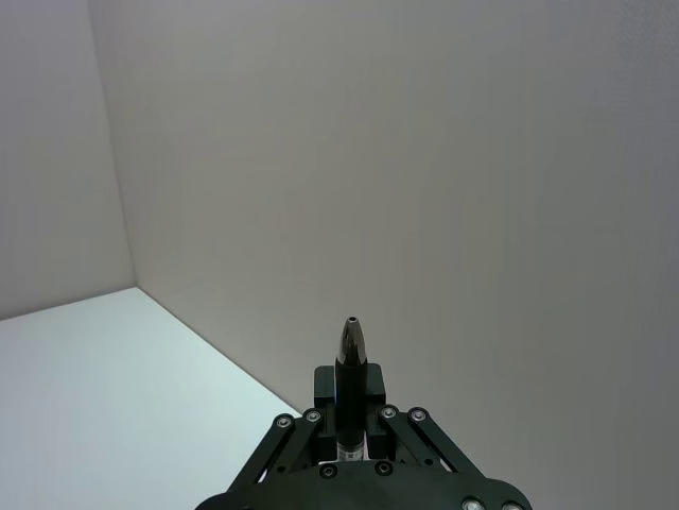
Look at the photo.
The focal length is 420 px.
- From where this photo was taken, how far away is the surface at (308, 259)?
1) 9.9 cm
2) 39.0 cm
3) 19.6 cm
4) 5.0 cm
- 2)
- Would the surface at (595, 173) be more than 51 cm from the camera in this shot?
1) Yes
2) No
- 2)
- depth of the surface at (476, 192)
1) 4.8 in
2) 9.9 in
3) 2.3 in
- 2)
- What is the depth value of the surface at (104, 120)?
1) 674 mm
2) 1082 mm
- 1)
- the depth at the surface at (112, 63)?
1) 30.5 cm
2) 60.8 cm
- 2)
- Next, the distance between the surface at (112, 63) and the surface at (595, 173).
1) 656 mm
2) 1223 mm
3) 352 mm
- 1)
